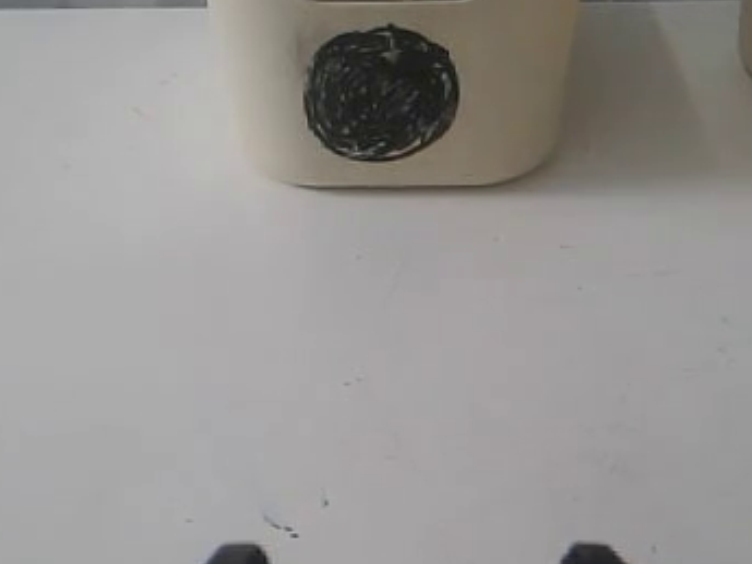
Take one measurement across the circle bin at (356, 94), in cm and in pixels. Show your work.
Real size: about 15.5 cm
Edge pixels: (212, 23), (574, 23)
Size in the image = 574 - 212 = 362 px
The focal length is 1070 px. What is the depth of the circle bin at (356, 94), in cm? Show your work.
Distance from the camera = focal length * real size / size in the image = 1070 * 15.5 / 362 = 45.8 cm
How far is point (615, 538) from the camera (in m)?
0.33
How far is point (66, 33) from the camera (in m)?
0.67
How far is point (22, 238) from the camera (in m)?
0.47
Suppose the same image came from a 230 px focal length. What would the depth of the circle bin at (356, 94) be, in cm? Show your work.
Distance from the camera = focal length * real size / size in the image = 230 * 15.5 / 362 = 9.8 cm
